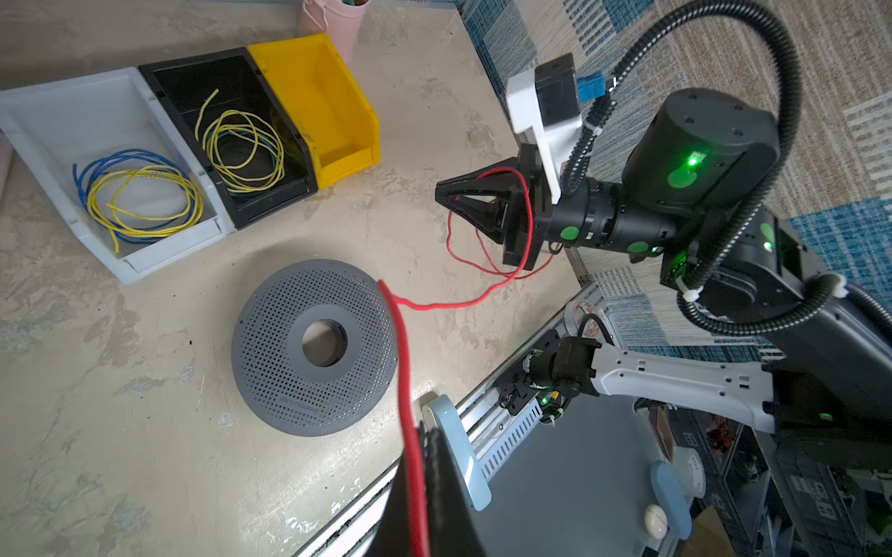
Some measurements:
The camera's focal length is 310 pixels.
Query: Does moving the black bin at <184, 80> to the image centre require increasing its x-coordinate?
(A) no (B) yes
Result: B
Query: Suppose the image is cut in two down the middle and only the left piece is saved. Is the grey perforated spool in the saved piece?
(A) no (B) yes
Result: B
